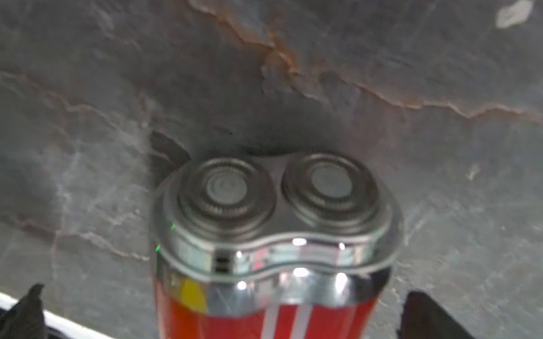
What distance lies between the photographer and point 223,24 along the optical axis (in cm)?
7.6

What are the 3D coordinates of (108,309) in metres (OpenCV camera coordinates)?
(-0.054, 0.042, 0.126)

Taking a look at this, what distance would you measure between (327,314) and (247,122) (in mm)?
43

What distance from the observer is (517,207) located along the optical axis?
0.443ft

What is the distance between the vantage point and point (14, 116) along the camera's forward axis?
7.7cm

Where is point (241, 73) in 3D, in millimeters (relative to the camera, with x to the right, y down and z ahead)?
(-7, -21, 84)

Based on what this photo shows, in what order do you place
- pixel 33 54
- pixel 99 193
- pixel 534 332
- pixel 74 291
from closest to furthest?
pixel 33 54
pixel 99 193
pixel 74 291
pixel 534 332

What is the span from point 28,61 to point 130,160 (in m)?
0.03

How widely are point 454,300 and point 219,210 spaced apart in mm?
122

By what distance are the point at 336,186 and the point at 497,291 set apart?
11.4 centimetres

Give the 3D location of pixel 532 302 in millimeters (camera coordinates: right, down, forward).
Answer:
(101, 47, 176)

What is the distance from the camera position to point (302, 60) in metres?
0.09

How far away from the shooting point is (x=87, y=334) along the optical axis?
132mm

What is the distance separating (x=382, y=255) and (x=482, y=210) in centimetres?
6.4

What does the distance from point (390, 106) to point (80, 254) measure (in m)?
0.09

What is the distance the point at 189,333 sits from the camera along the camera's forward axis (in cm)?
8.4

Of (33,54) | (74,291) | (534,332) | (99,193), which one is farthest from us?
(534,332)

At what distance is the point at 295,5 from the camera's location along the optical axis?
7.7 centimetres

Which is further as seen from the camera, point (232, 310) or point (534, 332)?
point (534, 332)

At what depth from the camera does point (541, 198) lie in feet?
0.44

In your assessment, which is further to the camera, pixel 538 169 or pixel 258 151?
pixel 538 169

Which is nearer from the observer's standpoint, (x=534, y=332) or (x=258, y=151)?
(x=258, y=151)

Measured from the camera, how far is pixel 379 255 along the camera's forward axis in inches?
3.33
